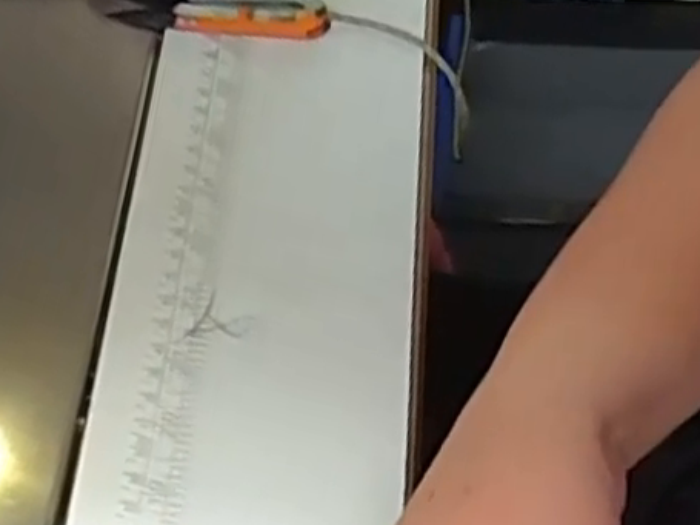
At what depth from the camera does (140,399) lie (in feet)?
1.268

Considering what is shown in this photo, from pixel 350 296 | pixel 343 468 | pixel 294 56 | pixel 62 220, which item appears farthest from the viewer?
pixel 62 220

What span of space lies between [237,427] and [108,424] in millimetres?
47

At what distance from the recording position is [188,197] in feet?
1.392

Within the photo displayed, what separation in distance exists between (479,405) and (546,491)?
3.8 centimetres

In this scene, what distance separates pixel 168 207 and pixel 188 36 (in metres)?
0.085

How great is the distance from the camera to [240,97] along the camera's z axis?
448 mm

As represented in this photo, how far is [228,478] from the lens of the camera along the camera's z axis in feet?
1.221

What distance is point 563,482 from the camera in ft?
0.861

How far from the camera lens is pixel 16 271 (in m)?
0.661

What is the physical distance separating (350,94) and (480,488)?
22.7 cm

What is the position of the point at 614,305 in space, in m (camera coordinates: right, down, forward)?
(0.084, 0.014, 0.326)

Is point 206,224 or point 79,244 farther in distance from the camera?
point 79,244

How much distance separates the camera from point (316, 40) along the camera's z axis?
1.480 ft

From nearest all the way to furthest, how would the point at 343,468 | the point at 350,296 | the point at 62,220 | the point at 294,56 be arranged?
1. the point at 343,468
2. the point at 350,296
3. the point at 294,56
4. the point at 62,220

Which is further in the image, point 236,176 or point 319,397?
point 236,176

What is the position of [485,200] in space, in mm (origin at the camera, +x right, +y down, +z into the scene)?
(138, -63, 1050)

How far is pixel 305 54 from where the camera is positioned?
0.452 meters

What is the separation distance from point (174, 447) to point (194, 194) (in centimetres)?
10.5

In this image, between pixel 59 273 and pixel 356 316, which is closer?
pixel 356 316

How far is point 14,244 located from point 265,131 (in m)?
0.273

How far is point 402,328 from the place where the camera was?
15.87 inches

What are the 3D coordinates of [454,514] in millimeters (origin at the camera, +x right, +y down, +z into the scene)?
(27, 64, 264)
